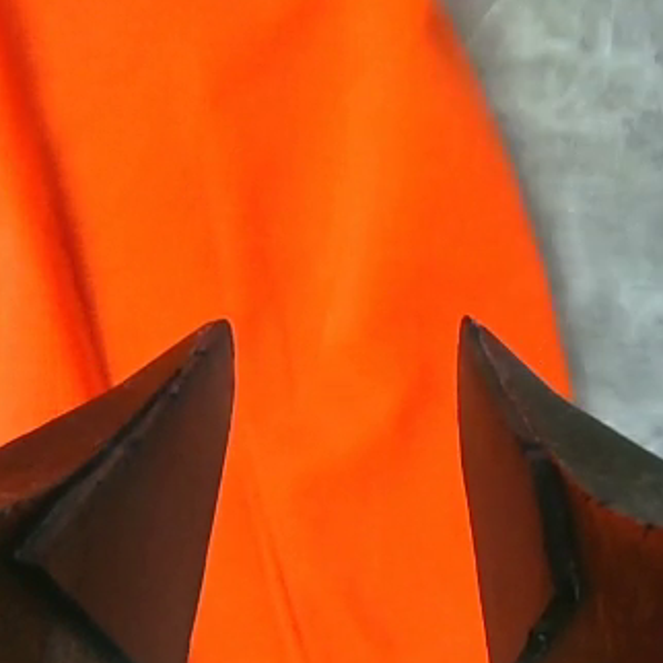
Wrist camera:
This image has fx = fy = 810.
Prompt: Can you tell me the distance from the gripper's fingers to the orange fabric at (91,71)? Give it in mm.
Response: 133

